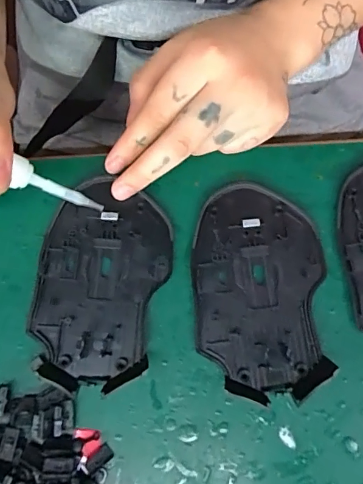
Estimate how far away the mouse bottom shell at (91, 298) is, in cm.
23.7
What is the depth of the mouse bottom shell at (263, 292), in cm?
23.5
